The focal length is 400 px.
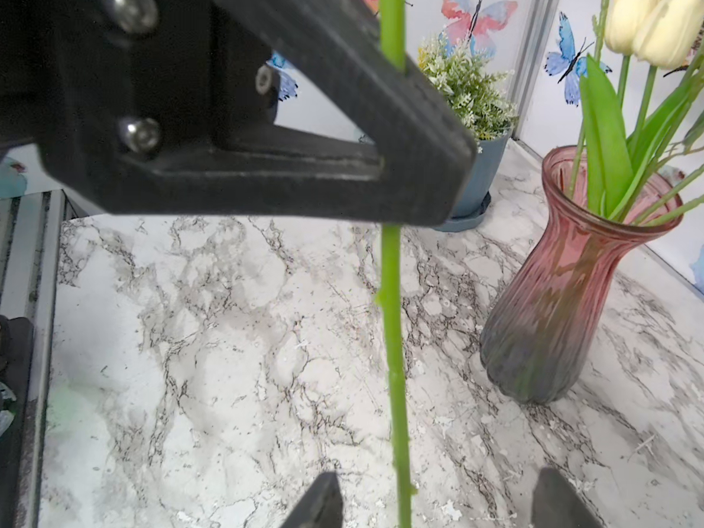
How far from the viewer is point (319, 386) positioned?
39.3 cm

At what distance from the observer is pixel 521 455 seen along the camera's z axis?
33.6 centimetres

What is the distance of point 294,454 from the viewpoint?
35.2 cm

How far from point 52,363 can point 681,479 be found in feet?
1.922

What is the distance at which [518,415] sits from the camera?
0.361 m

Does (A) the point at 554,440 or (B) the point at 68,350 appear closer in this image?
(A) the point at 554,440

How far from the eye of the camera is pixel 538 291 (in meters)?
0.296

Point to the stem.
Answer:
(396,383)

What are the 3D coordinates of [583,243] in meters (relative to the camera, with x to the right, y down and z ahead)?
(0.159, -0.013, 0.247)

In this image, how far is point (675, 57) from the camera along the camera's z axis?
20.2 centimetres

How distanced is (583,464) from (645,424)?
0.283 feet

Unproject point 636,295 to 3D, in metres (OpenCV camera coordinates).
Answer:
(0.372, 0.039, 0.458)

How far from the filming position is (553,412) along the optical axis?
0.360m

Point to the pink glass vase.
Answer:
(564, 297)

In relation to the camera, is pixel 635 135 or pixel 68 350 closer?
pixel 635 135

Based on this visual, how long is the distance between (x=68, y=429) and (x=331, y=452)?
21.8cm

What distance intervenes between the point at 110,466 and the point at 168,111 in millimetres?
364

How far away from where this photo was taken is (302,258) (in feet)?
1.681

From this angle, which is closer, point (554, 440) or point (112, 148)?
point (112, 148)
